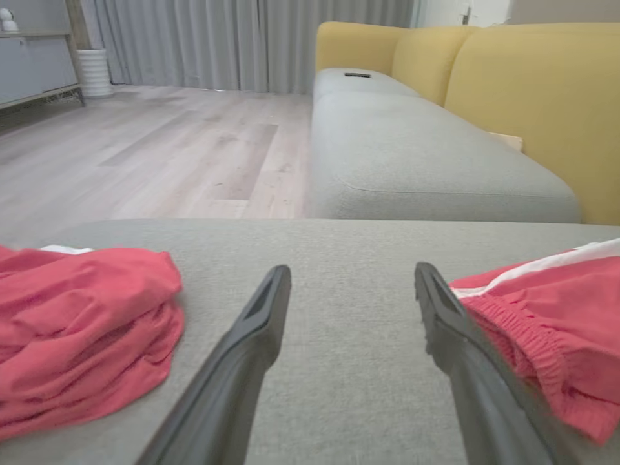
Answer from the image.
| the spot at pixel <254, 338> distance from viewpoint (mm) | 76 |
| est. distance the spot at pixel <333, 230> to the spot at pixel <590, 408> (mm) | 281 |
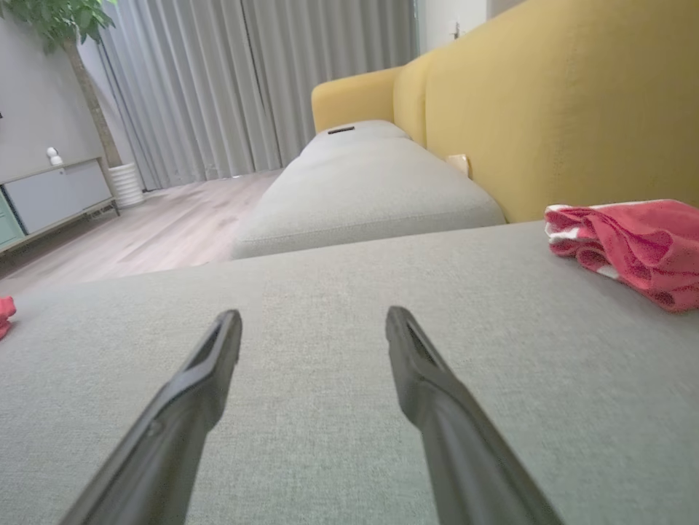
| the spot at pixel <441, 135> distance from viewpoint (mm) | 1331 |
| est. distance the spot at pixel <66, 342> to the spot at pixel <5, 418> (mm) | 102 |
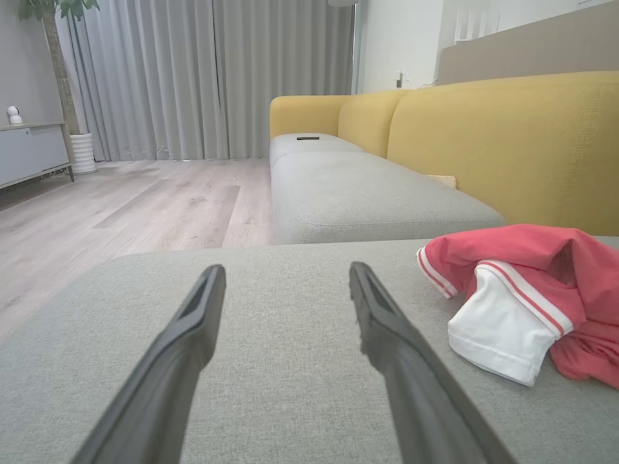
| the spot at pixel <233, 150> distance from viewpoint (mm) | 3819 |
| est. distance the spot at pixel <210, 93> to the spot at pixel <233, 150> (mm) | 677 |
